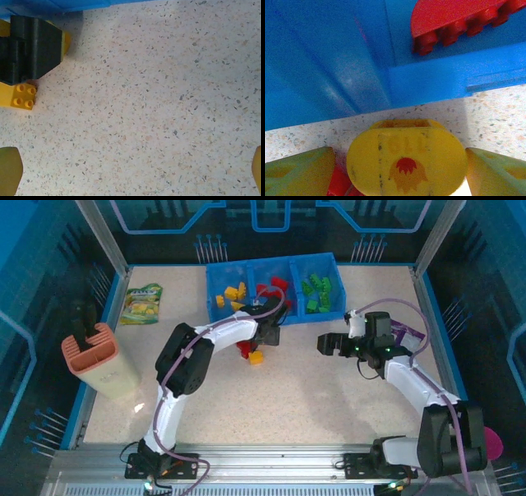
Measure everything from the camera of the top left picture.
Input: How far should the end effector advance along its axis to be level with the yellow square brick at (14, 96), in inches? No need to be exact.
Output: Approximately 6 in.
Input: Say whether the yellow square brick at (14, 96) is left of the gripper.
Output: Yes
